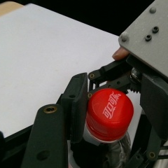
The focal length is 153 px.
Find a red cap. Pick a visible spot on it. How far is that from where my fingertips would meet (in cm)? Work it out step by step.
Where the fingertips would meet: pixel (117, 94), depth ≈ 11.4 cm
Red cap: pixel (108, 114), depth ≈ 9.5 cm
Ahead = object depth − fingertip depth = 9.5 − 11.4 = -1.9 cm
Right of the fingertips ≈ -0.7 cm
Down from the fingertips ≈ 1.1 cm
Straight-line distance = √(ahead² + right² + down²) = √((-1.9)² + (-0.7)² + 1.1²) = 2.3 cm
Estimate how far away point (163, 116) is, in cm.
7.5
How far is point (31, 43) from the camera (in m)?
0.415
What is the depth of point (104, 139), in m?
0.102
